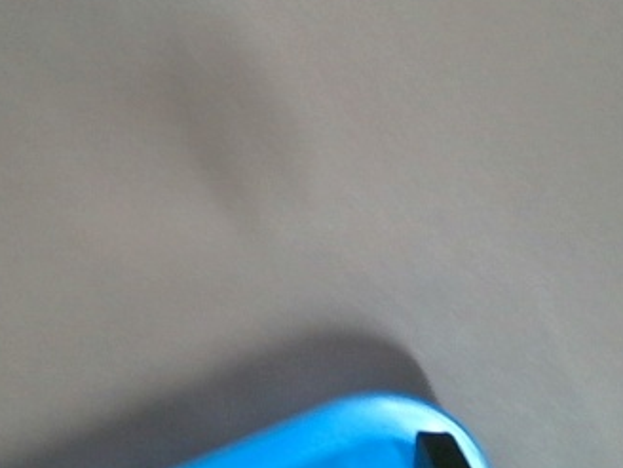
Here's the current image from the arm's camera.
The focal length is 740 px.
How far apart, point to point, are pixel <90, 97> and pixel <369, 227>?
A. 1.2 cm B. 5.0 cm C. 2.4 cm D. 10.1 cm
D
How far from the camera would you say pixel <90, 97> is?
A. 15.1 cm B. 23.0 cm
B
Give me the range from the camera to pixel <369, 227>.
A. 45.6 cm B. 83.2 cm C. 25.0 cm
C
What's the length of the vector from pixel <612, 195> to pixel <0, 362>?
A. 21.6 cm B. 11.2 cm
A
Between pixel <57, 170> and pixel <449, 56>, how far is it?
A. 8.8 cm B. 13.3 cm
B
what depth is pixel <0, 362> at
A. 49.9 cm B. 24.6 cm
B
